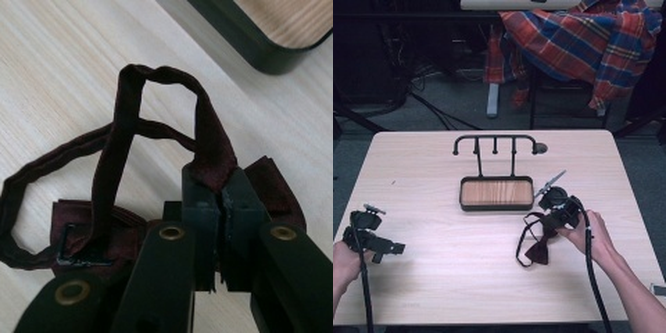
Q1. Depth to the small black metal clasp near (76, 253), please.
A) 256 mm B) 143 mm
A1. B

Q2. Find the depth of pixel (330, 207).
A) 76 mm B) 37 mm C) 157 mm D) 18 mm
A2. C

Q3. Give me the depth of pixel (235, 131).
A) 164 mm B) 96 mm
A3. A

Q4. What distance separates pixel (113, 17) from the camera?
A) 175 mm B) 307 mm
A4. A

